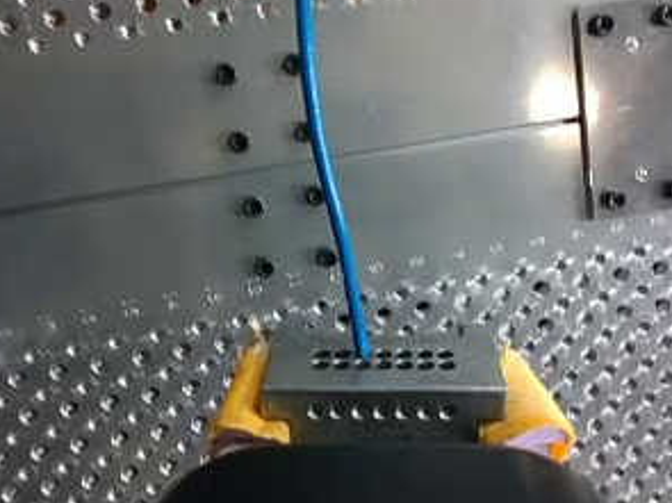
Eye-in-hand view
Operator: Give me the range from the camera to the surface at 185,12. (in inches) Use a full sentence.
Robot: Measured from the camera, the surface at 185,12 is 12.2 inches away.
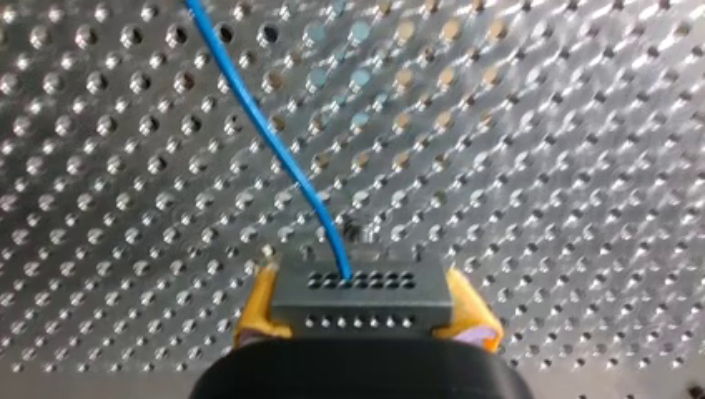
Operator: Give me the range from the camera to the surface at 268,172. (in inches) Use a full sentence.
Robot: Measured from the camera, the surface at 268,172 is 9.9 inches away.
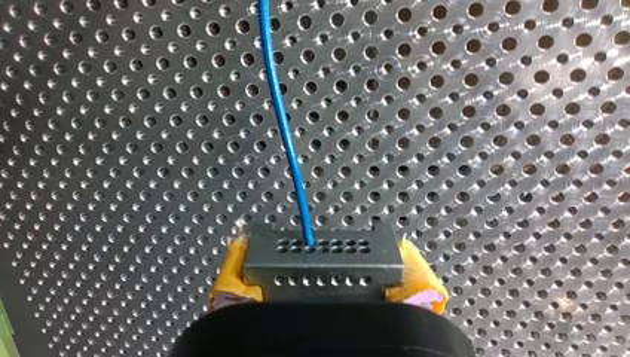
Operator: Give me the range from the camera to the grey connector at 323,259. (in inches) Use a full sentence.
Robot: Measured from the camera, the grey connector at 323,259 is 4.5 inches away.
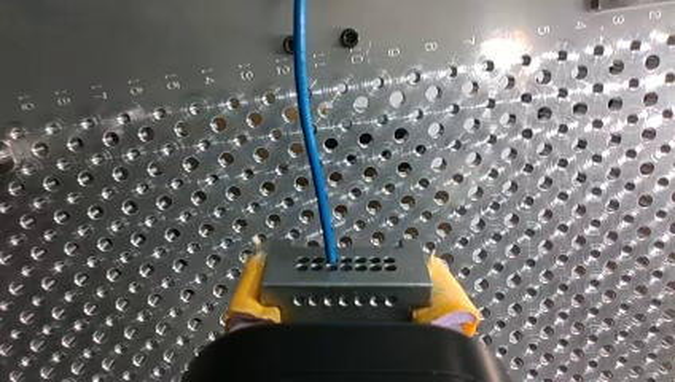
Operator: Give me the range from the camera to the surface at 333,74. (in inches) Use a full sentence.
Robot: Measured from the camera, the surface at 333,74 is 10.2 inches away.
